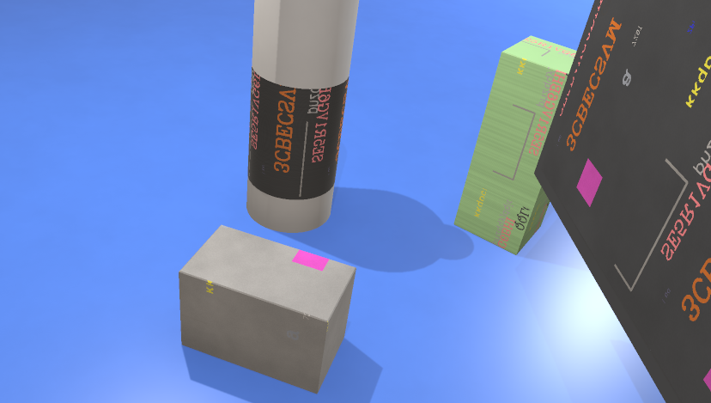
The camera sees the box near (265, 306) at a depth of 16.7in.
The spot at pixel (671, 383) sits 12.3in from the camera.
In this photo, of the spot at pixel (276, 355) and the spot at pixel (620, 237), the more distant one is the spot at pixel (276, 355).
Looking at the spot at pixel (626, 62) and the spot at pixel (543, 208), what sits nearer the lens is the spot at pixel (626, 62).
The z-distance from the camera to the spot at pixel (589, 251) is 15.8in.
The vector from the box near (265, 306) to the spot at pixel (671, 383) has a length of 9.8in.
The depth of the spot at pixel (202, 267) is 17.3in.
